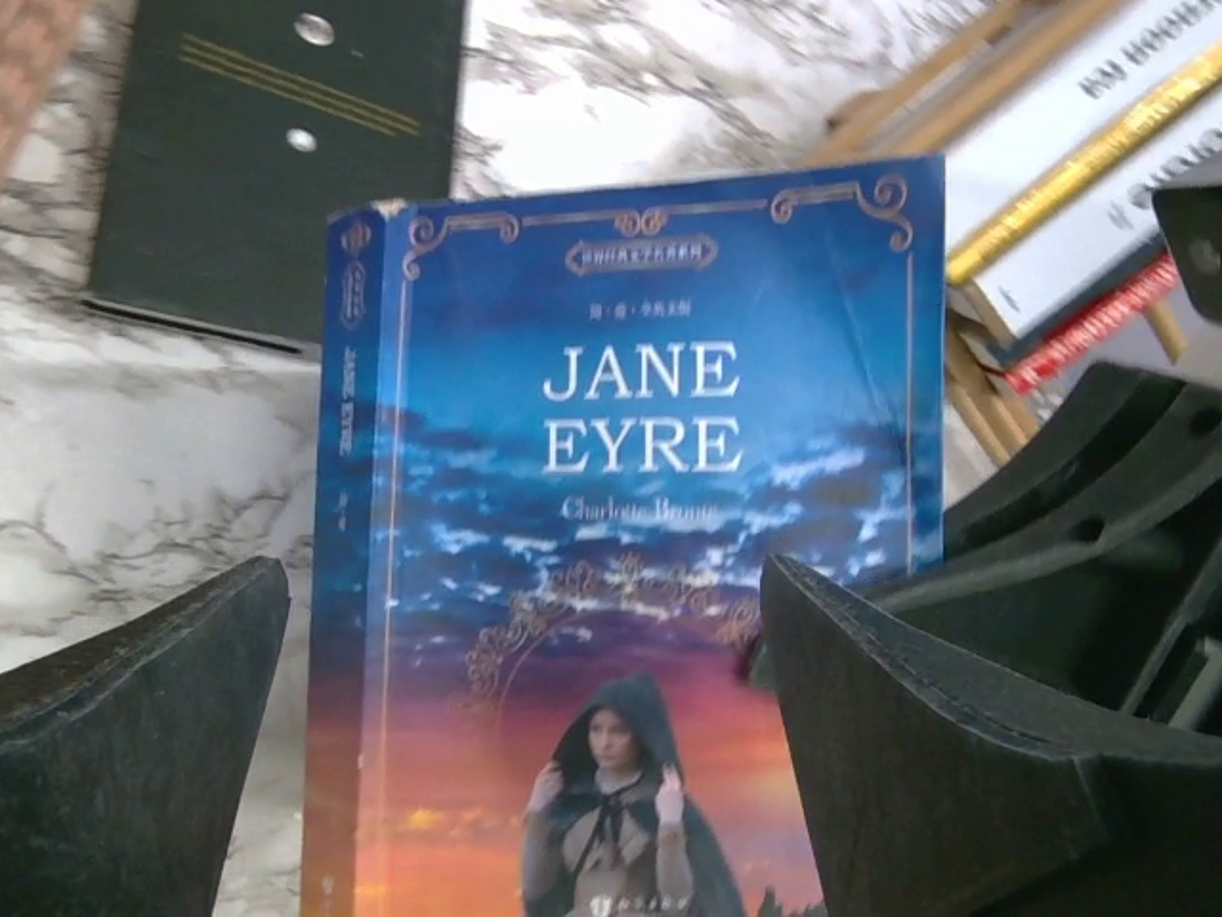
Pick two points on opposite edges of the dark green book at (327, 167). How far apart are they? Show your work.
Physical span ≈ 14.6 cm
Edge pixels: (117, 132), (447, 188)
Span in pixels = sqrt((447 - 117)^2 + (188 - 132)^2) = 335 px
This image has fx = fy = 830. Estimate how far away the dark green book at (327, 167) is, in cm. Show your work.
Distance = focal length * physical span / span in pixels = 830 * 14.6 / 335 = 36.2 cm
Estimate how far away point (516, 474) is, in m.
0.216
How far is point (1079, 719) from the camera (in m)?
0.076
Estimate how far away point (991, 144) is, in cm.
41.2
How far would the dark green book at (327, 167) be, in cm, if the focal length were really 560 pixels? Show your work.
Distance = focal length * physical span / span in pixels = 560 * 14.6 / 335 = 24.4 cm
